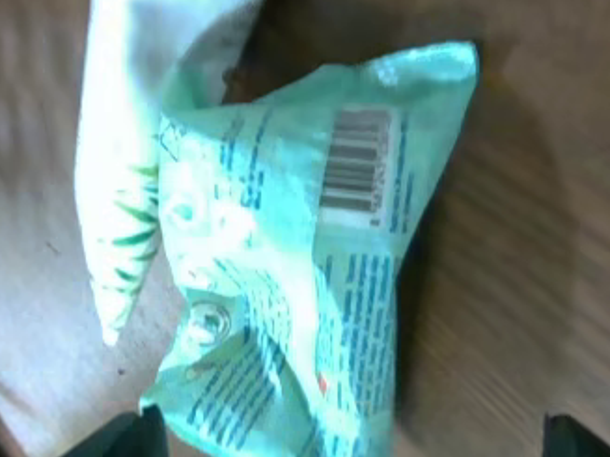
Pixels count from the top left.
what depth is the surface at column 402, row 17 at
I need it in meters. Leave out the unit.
0.147
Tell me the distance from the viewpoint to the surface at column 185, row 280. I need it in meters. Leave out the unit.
0.157
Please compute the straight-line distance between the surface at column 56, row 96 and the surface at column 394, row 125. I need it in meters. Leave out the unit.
0.174
